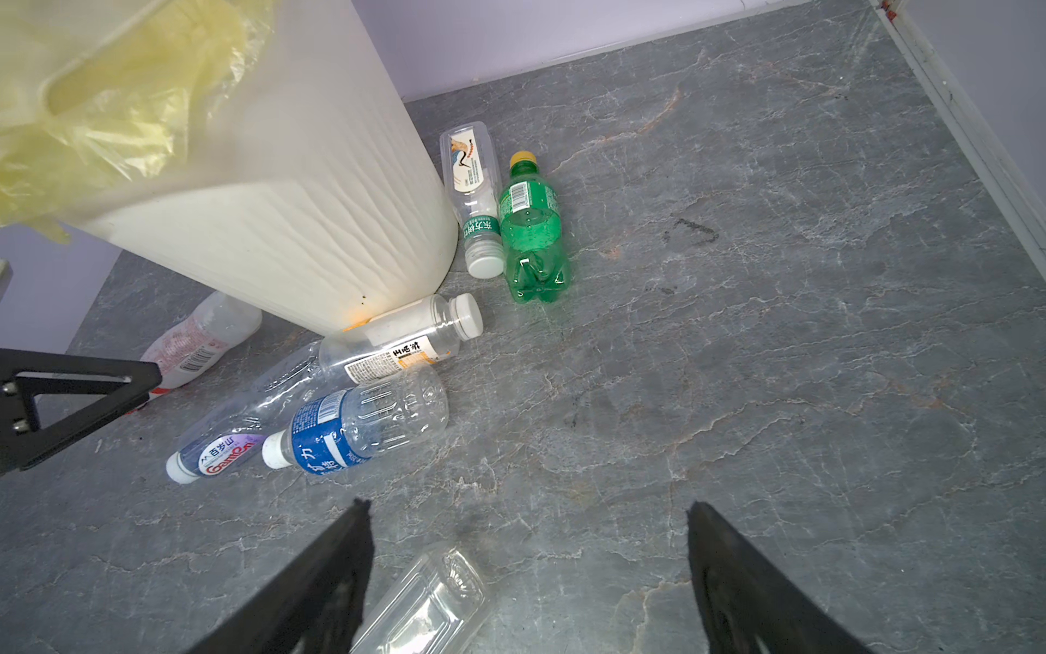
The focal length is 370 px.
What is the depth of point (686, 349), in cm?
31.5
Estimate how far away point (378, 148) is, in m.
0.281
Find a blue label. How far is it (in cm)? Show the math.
Position in the image: (324, 453)
Edges: (314, 401), (336, 470)
Apparent size = sqrt((336 - 314)^2 + (470 - 401)^2) = 72 px
Physical size: about 5.8 cm
Distance = focal length * physical size / apparent size = 370 * 5.8 / 72 = 29.8 cm
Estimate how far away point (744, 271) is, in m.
0.329
